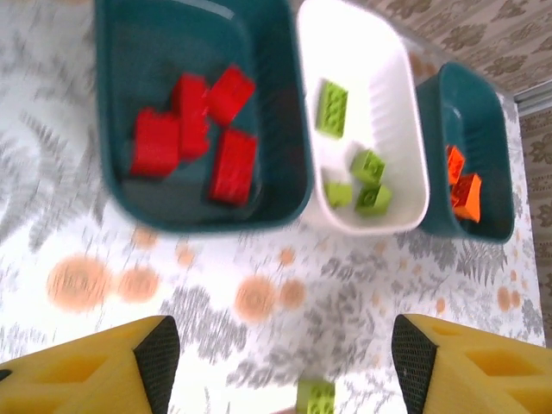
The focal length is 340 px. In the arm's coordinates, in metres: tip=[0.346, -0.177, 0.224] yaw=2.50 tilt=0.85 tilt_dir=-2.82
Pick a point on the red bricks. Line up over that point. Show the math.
Red bricks: pixel (194, 129)
Spot straight below the gripper: (139, 299)
Gap right in the picture ≈ 0.025 m
Gap up in the picture ≈ 0.134 m
Picture right, in the arm's axes = (cos(yaw), sin(yaw)) = (cos(2.50), sin(2.50)) = (-0.801, 0.598)
Picture up, in the arm's axes = (-sin(yaw), cos(yaw)) = (-0.598, -0.801)
Move = gap right × picture right + gap up × picture up = 0.025 × (-0.801, 0.598) + 0.134 × (-0.598, -0.801) = (-0.100, -0.092) m
New position = tip + move = (0.346, -0.177) + (-0.100, -0.092) = (0.246, -0.269) m
Distance to move = √((-0.100)² + (-0.092)²) = 0.136 m
Already lined up (within 0.02 m)? 0.136 ≥ 0.02, so no
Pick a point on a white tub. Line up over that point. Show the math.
White tub: pixel (371, 70)
Spot straight below the gripper: (139, 299)
Gap right in the picture ≈ 0.256 m
Gap up in the picture ≈ 0.279 m
Picture right, in the arm's axes = (cos(yaw), sin(yaw)) = (cos(2.50), sin(2.50)) = (-0.801, 0.598)
Picture up, in the arm's axes = (-sin(yaw), cos(yaw)) = (-0.598, -0.801)
Move = gap right × picture right + gap up × picture up = 0.256 × (-0.801, 0.598) + 0.279 × (-0.598, -0.801) = (-0.372, -0.070) m
New position = tip + move = (0.346, -0.177) + (-0.372, -0.070) = (-0.026, -0.247) m
Distance to move = √((-0.372)² + (-0.070)²) = 0.379 m
Already lined up (within 0.02 m)? 0.379 ≥ 0.02, so no
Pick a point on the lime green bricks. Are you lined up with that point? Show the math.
Lime green bricks: pixel (332, 108)
Spot straight below the gripper: (139, 299)
Gap right in the picture ≈ 0.193 m
Gap up in the picture ≈ 0.211 m
Picture right, in the arm's axes = (cos(yaw), sin(yaw)) = (cos(2.50), sin(2.50)) = (-0.801, 0.598)
Picture up, in the arm's axes = (-sin(yaw), cos(yaw)) = (-0.598, -0.801)
Move = gap right × picture right + gap up × picture up = 0.193 × (-0.801, 0.598) + 0.211 × (-0.598, -0.801) = (-0.281, -0.054) m
New position = tip + move = (0.346, -0.177) + (-0.281, -0.054) = (0.065, -0.231) m
Distance to move = √((-0.281)² + (-0.054)²) = 0.286 m
Lined up (within 0.02 m)? 0.286 ≥ 0.02, so no
